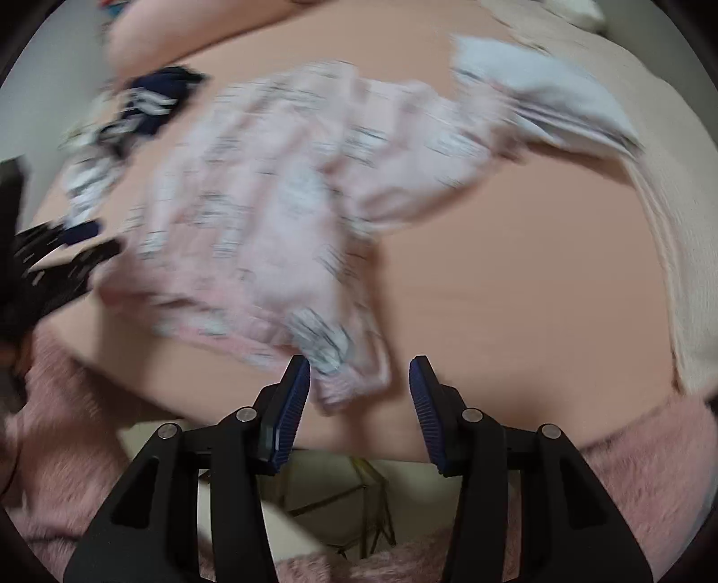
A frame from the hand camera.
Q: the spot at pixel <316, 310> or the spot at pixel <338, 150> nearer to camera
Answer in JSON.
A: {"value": "spot at pixel <316, 310>"}
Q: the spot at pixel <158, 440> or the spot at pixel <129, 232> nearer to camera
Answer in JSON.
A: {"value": "spot at pixel <158, 440>"}
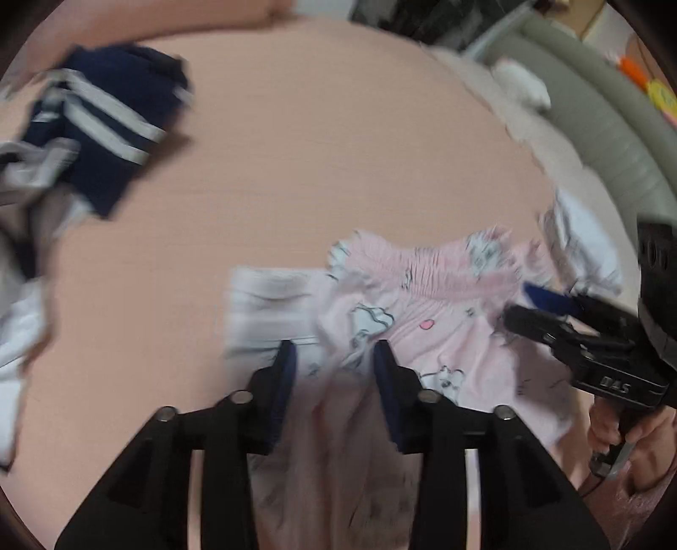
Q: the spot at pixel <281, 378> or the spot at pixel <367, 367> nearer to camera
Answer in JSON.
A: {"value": "spot at pixel <281, 378>"}
